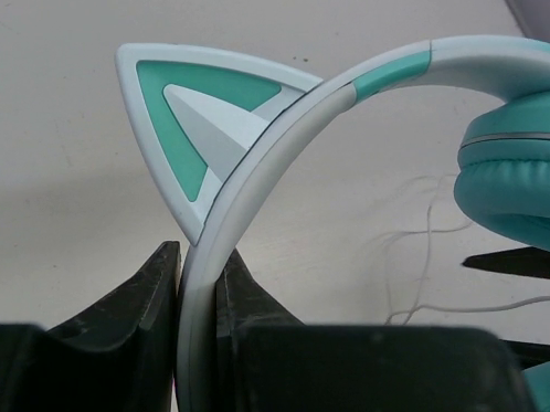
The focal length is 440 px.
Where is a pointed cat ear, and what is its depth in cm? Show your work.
Position in the image: (200, 104)
Opposite edges: (117, 54), (246, 153)
Apparent span = √((246 − 117)² + (153 − 54)²) = 163 px
Real span ≈ 4.0 cm
Distance = focal length × real span ÷ apparent span = 440 × 4.0 ÷ 163 = 10.8 cm
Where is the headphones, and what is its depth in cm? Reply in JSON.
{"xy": [222, 120], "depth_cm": 10.9}
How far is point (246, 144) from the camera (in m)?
0.11
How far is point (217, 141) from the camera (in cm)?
10.9
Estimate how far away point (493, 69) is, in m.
0.12
